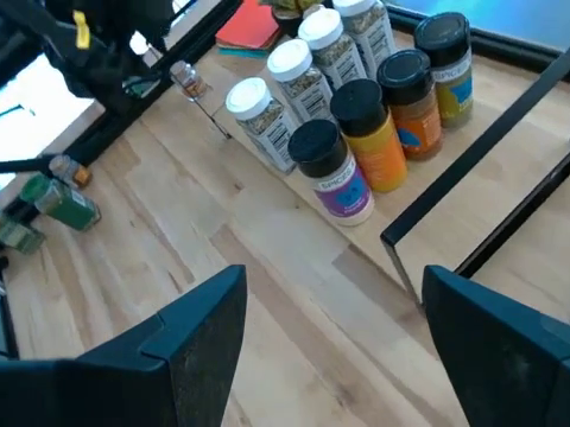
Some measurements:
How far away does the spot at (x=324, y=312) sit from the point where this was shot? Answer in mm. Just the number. 400
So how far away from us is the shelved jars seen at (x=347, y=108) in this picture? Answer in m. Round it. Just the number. 0.31
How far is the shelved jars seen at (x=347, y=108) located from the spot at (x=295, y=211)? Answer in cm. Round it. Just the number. 20
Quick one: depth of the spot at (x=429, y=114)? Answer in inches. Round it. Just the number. 13
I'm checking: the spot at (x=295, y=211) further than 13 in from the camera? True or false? true
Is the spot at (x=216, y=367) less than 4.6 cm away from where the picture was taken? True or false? false
